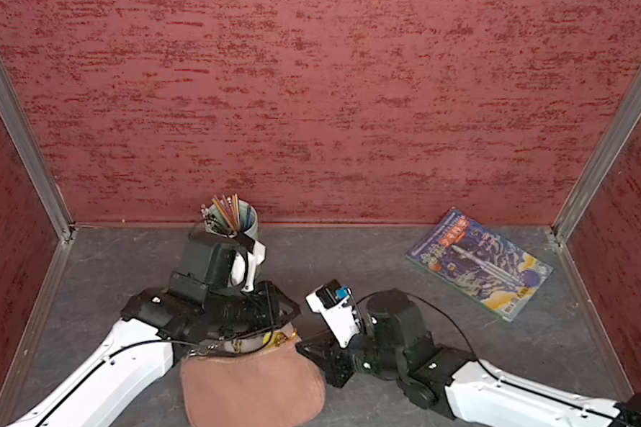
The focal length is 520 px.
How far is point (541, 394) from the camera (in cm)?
54.4
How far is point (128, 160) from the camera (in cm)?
113.1
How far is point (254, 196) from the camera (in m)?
1.196
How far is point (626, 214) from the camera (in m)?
1.051
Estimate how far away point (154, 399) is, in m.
0.960
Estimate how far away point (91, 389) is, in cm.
49.0
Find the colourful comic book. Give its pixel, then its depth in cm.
(456, 248), 118.6 cm
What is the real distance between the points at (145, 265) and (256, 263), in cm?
48.9
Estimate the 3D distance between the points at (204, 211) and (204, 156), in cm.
16.6
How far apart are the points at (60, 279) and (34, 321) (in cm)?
10.6
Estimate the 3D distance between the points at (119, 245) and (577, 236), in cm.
107.1
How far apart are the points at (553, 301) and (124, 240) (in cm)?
96.1
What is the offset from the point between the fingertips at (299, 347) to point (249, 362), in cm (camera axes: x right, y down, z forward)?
-8.3, 3.0, 3.2
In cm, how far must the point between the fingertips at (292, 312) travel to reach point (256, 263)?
10.2
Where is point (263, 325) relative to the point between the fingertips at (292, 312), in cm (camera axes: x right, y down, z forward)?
-4.0, 0.9, -9.8
